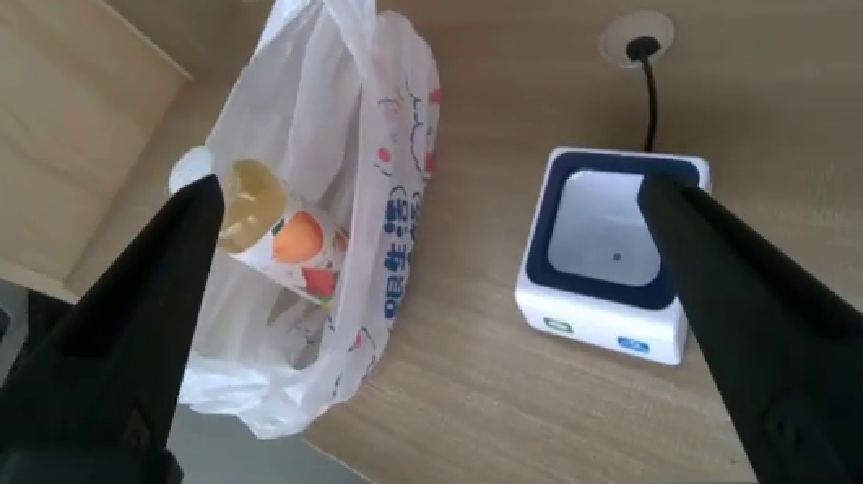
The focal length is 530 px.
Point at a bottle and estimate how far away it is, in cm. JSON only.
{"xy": [280, 234], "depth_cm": 37.5}
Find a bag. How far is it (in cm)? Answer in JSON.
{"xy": [330, 112], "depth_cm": 52.4}
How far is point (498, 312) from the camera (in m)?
0.40
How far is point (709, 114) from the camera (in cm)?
39.8
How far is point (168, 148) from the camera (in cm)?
71.1
